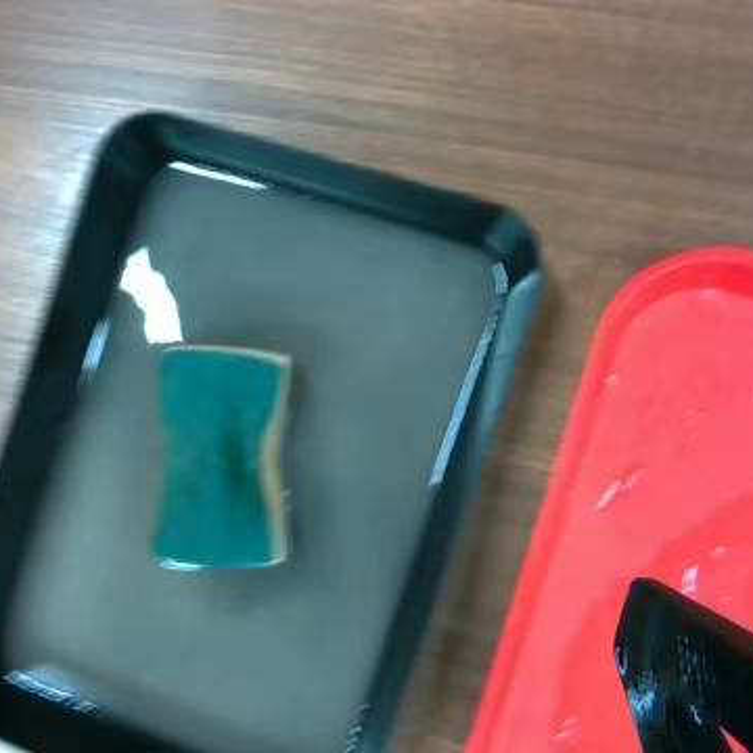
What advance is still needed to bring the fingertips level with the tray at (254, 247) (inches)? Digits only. 9.2
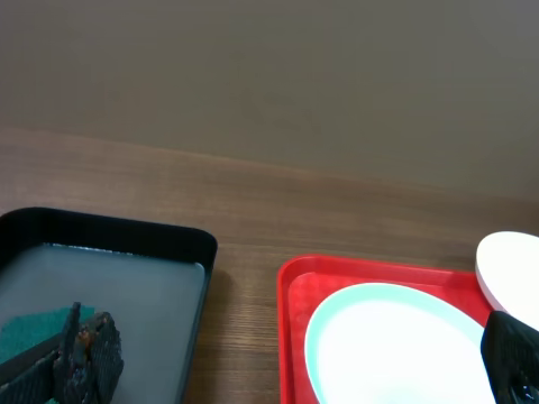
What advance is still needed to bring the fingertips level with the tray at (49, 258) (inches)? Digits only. 7.9
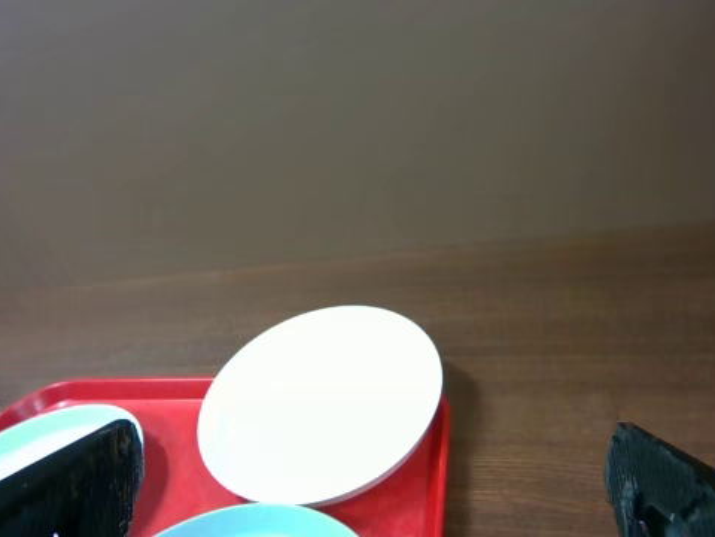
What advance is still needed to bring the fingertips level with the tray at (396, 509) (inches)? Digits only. 5.2
